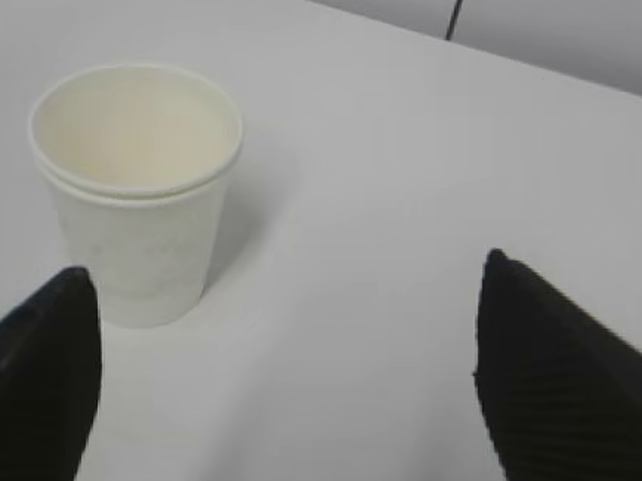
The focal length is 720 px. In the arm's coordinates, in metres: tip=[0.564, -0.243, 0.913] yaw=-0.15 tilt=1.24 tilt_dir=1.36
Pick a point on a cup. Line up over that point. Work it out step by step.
Cup: at (135, 141)
Going straight down, the gripper lands: below the image
Error right in the image: about -0.043 m
Error up in the image: about 0.145 m
Image right, in the arm's axes = (cos(yaw), sin(yaw)) = (cos(-0.15), sin(-0.15)) = (0.989, -0.149)
Image up, in the arm's axes = (-sin(yaw), cos(yaw)) = (0.149, 0.989)
Move = error right * image right + error up * image up = -0.043 * (0.989, -0.149) + 0.145 * (0.149, 0.989) = (-0.021, 0.150) m
Target = tip + move = (0.564, -0.243) + (-0.021, 0.150) = (0.543, -0.093) m
Distance to move = sqrt((-0.021)^2 + 0.150^2) = 0.151 m
Lined up before moving (within 0.02 m)? 0.151 >= 0.02, so no
